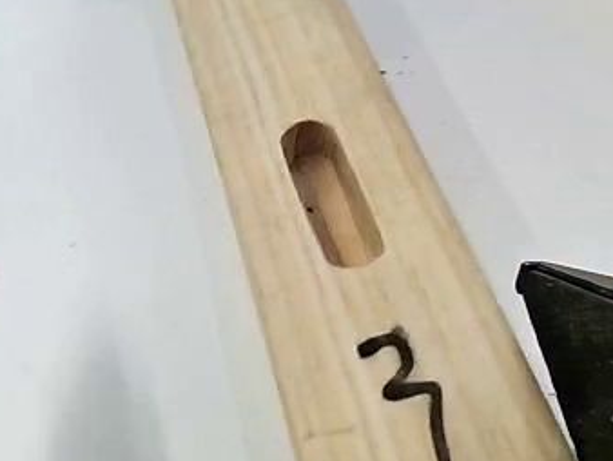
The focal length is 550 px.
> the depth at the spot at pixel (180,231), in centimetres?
The spot at pixel (180,231) sits about 13.9cm away.
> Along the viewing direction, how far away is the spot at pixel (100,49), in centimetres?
The camera is 16.7cm from the spot at pixel (100,49).
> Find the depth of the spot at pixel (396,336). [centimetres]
9.5cm.
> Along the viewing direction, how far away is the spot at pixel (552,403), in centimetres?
About 11.2cm.
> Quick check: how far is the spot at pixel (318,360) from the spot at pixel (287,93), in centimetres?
approx 5.5cm
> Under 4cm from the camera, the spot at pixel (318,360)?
no
